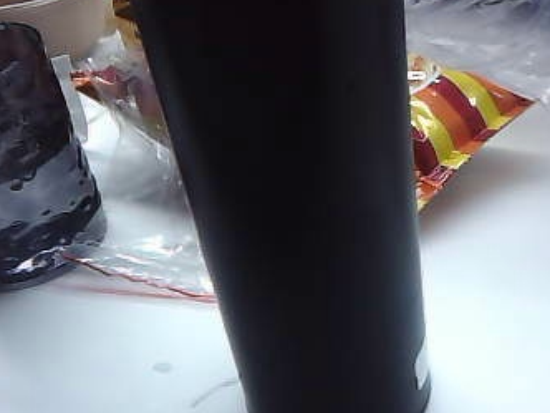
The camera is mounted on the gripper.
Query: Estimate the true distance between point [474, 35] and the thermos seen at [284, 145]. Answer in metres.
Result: 0.310
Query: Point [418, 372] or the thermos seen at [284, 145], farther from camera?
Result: point [418, 372]
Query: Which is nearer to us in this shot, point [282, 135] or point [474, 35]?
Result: point [282, 135]
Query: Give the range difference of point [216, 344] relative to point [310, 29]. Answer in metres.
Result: 0.136
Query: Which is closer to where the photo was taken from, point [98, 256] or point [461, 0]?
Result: point [98, 256]
